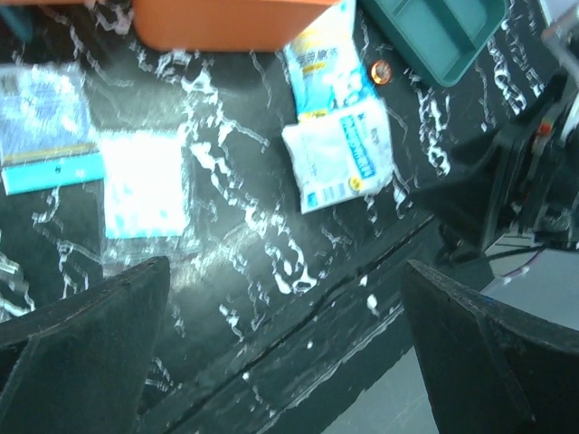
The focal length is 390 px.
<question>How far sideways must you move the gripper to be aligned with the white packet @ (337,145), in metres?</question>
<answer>Probably 0.052 metres right.</answer>
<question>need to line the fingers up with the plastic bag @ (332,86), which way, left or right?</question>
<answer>Easy: right.</answer>
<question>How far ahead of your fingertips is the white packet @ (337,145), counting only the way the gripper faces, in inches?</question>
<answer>9.3 inches ahead.</answer>
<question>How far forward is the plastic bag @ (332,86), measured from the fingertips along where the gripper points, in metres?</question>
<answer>Around 0.284 metres to go.</answer>
